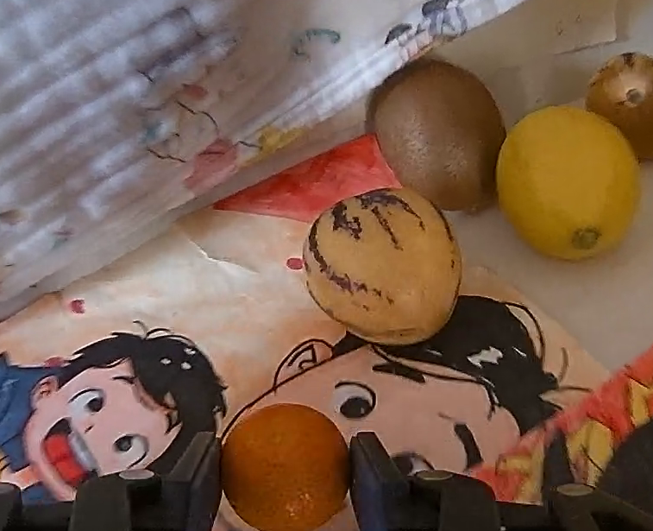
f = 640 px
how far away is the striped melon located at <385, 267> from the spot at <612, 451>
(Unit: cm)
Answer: 8.9
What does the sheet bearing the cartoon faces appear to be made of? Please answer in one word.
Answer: Paper
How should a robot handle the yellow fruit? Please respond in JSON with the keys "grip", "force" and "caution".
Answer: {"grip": "close the jaws on opposite sides of the fruit", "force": "gentle to moderate", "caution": "avoid bumping the neighbouring fruit and avoid bruising the skin"}
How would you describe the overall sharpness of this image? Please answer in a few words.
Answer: Slightly soft, but objects are clear
